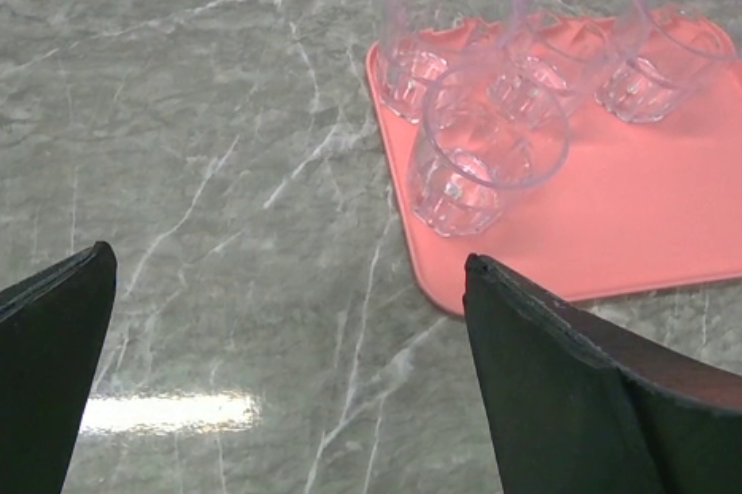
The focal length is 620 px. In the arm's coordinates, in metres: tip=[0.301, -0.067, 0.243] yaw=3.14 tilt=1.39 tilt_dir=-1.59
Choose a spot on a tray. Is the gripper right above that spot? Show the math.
Tray: pixel (701, 196)
Going straight down, the gripper lands at: (260, 420)
Error right in the picture ≈ 0.306 m
Error up in the picture ≈ 0.158 m
Picture right, in the arm's axes = (cos(yaw), sin(yaw)) = (cos(3.14), sin(3.14)) = (-1.000, 0.002)
Picture up, in the arm's axes = (-sin(yaw), cos(yaw)) = (-0.002, -1.000)
Move = error right × picture right + error up × picture up = 0.306 × (-1.000, 0.002) + 0.158 × (-0.002, -1.000) = (-0.306, -0.157) m
Target = tip + move = (0.301, -0.067) + (-0.306, -0.157) = (-0.005, -0.224) m
Distance to move = √((-0.306)² + (-0.157)²) = 0.344 m
Lined up (within 0.02 m)? 0.344 ≥ 0.02, so no
